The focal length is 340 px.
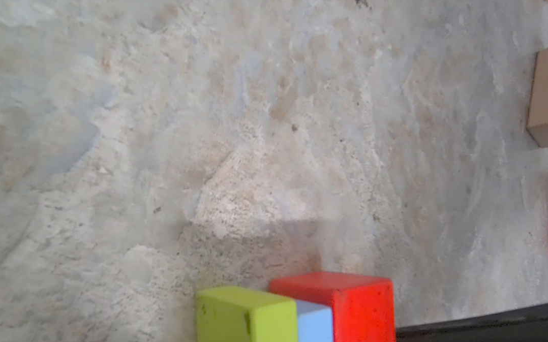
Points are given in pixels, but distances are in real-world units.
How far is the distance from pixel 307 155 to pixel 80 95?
0.09 m

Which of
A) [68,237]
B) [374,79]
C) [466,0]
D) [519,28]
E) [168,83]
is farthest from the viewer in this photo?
[519,28]

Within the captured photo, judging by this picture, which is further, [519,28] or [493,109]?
[519,28]

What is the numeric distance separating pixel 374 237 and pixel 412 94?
7.4 centimetres

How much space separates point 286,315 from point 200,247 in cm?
3.5

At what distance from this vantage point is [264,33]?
13.7 centimetres

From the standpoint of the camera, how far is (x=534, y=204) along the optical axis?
29.9 centimetres

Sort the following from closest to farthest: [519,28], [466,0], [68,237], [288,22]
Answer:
1. [68,237]
2. [288,22]
3. [466,0]
4. [519,28]

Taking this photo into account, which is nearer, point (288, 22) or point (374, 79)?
point (288, 22)

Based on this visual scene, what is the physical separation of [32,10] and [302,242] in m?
0.11

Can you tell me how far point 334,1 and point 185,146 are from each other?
0.314ft

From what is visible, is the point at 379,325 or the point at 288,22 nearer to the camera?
the point at 379,325

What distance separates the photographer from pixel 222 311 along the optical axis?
0.09 m

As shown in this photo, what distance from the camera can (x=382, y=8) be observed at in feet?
0.62

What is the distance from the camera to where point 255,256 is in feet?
0.40

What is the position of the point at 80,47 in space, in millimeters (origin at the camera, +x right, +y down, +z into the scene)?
(-53, -31, 90)

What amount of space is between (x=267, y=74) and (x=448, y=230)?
0.460 feet

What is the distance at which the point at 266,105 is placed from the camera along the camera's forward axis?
0.436 feet

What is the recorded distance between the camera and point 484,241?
24.3 centimetres

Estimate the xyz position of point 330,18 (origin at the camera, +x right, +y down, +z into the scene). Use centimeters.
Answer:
(2.0, -5.7, 16.3)

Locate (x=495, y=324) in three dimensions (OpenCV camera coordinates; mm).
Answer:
(74, 51, 131)

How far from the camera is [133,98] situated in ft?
0.32

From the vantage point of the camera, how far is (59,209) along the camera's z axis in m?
0.08
